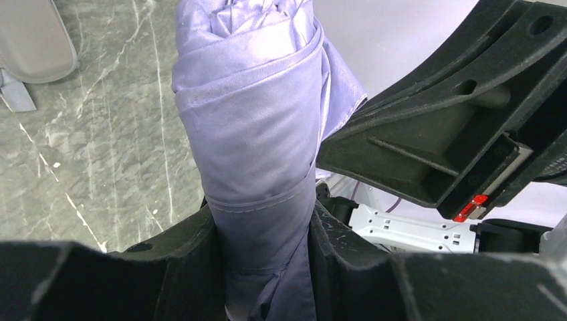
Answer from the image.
[request] I'd like to know which is nearer the camera: pixel (103,159) or pixel (377,59).
[reply] pixel (103,159)
[request] From where the camera stands, is pixel (203,154) or pixel (37,112) closer?
[reply] pixel (203,154)
[request] Distance from pixel (166,130) to pixel (128,143) (cm)? Digits only.
[reply] 6.0
